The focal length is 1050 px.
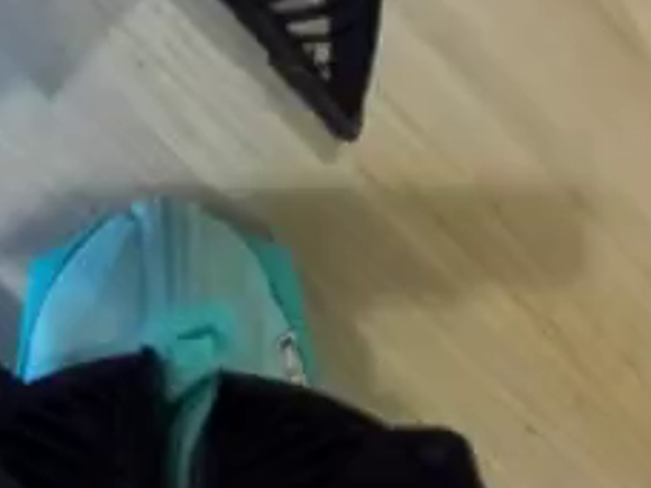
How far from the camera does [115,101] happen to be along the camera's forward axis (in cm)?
30.6

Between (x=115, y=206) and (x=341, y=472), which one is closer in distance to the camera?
(x=341, y=472)

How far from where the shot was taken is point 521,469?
1.065 feet

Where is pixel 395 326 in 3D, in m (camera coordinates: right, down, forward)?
(0.020, 0.025, 0.319)

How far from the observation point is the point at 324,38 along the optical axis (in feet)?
0.704

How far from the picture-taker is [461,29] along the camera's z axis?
32.5cm

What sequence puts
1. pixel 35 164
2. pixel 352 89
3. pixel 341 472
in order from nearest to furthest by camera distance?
pixel 341 472, pixel 352 89, pixel 35 164

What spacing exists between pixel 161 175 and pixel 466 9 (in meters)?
0.104

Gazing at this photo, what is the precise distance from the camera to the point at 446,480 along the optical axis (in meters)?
0.140

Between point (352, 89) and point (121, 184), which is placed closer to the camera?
point (352, 89)

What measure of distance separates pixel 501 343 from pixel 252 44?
117 mm

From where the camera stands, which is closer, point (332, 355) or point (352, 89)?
point (352, 89)

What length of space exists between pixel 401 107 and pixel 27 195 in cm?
11.4

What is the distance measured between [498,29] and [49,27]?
13.4 centimetres

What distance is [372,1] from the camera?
21.0 centimetres

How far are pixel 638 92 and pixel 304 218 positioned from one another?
108mm

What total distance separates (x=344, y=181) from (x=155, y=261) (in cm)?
10.1

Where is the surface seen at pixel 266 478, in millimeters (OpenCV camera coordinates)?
(-8, 32, 141)

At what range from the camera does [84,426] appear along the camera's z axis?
0.150m

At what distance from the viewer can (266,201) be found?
0.313 metres

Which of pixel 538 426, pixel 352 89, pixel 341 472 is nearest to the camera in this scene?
pixel 341 472

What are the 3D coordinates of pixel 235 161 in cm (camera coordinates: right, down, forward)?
(-2.7, -2.5, 31.1)

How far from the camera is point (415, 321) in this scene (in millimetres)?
320
